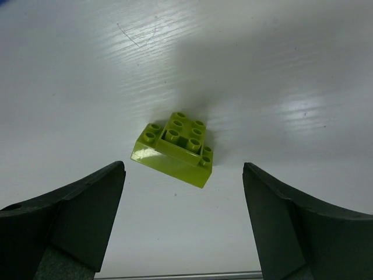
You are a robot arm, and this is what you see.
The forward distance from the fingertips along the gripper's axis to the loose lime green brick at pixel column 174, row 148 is 0.6 inches.
